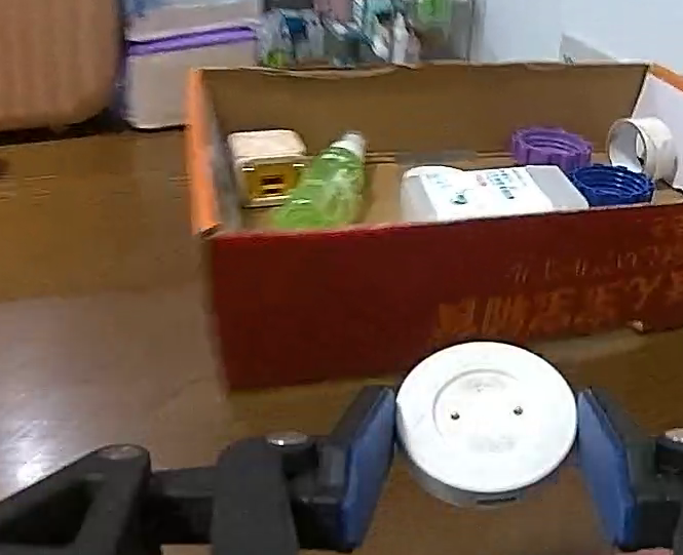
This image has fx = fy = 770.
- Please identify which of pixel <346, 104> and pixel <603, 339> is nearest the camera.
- The closer one is pixel <603, 339>.
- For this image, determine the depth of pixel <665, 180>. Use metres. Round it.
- It's 0.49 metres away.
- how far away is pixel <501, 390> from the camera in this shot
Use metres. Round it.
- Looks like 0.16 metres.
